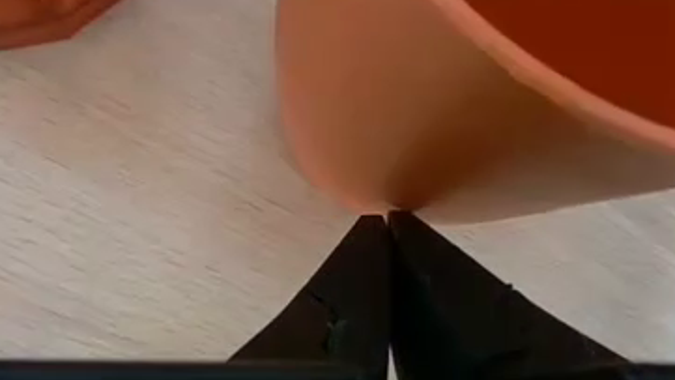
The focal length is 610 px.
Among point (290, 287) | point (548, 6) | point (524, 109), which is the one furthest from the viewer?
point (290, 287)

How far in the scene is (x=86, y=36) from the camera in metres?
0.15

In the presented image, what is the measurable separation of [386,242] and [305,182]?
65 millimetres

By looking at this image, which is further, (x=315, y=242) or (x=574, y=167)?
(x=315, y=242)

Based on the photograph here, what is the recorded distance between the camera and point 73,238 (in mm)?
137

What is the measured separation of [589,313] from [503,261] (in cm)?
2.8

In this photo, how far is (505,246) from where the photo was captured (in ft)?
0.55

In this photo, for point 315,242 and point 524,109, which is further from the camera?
point 315,242

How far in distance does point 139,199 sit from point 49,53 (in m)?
0.04

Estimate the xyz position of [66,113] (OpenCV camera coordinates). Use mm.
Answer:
(-66, -19, 144)

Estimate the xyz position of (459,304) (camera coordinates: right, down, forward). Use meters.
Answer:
(0.014, 0.013, 0.073)

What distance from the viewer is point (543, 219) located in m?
0.17

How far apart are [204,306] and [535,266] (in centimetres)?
8.8

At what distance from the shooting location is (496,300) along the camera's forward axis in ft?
0.24

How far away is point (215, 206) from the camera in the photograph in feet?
0.48

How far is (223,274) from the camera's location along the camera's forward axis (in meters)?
0.14

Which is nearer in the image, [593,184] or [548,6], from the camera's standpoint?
[593,184]

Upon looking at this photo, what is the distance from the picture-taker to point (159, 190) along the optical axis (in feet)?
0.48

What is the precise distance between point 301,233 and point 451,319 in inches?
3.39

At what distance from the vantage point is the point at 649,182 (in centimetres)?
6.7

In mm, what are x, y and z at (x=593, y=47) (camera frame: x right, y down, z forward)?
(51, -28, 120)

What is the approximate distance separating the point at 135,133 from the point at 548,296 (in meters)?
0.12

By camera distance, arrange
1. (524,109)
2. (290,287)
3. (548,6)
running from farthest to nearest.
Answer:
(290,287), (548,6), (524,109)
